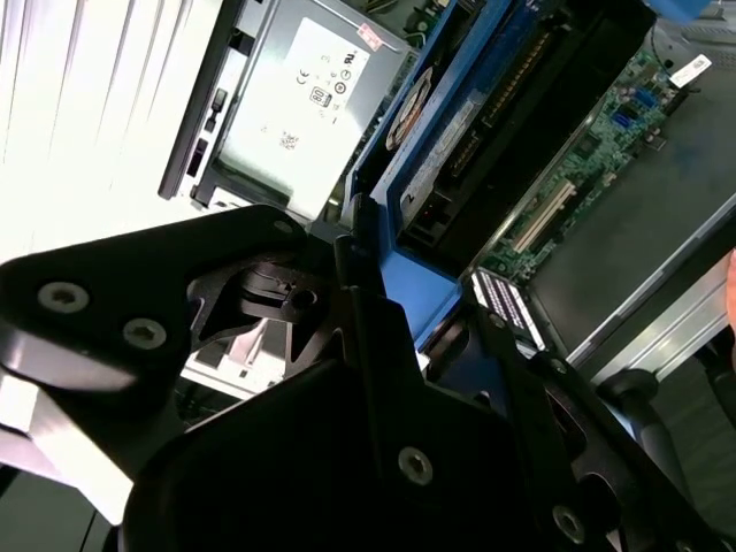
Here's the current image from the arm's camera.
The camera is 452 millimetres above the table.
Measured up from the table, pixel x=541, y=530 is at 414 millimetres.
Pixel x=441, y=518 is 416 millimetres above the table.
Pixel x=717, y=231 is 172 millimetres above the table.
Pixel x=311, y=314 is 362 millimetres above the table.
